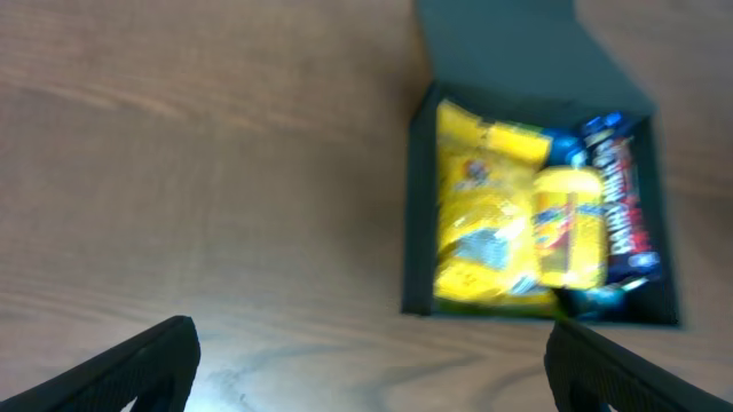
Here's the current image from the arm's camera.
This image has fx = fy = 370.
[request] Could you estimate how far the point at (x=292, y=29) is from the camera?
[reply] 0.372 metres
[request] How far does the camera sit from the point at (x=80, y=205)?
[reply] 0.304 metres
[request] Would you say the point at (x=557, y=333) or the point at (x=498, y=55) is farther from the camera?
[reply] the point at (x=498, y=55)
[request] The point at (x=266, y=261) is how far from the camera?
[reply] 0.315 metres
[request] Estimate depth: the point at (x=564, y=115).
[reply] 0.323 metres
